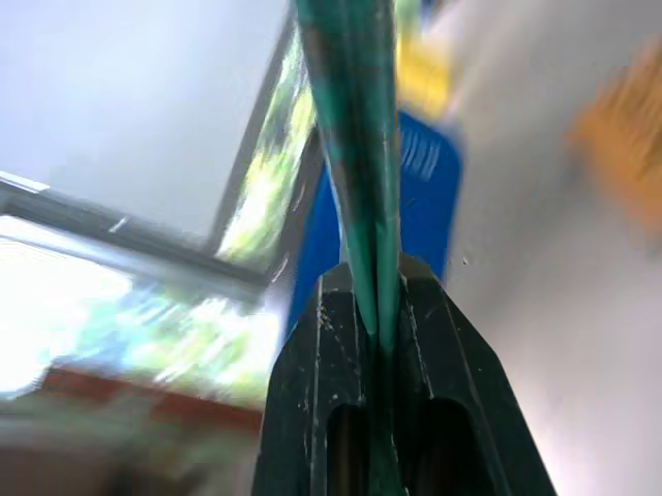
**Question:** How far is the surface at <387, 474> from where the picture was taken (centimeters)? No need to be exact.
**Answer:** 7 cm.

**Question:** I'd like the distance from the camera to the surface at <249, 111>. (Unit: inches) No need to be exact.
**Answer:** 33 in.

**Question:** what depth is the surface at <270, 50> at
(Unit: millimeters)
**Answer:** 868 mm.

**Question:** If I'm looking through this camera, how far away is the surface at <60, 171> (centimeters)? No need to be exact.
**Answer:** 74 cm.

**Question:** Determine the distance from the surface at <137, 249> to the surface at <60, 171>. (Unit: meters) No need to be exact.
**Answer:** 0.19 m.

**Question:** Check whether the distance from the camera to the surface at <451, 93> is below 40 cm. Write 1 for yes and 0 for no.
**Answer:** 0

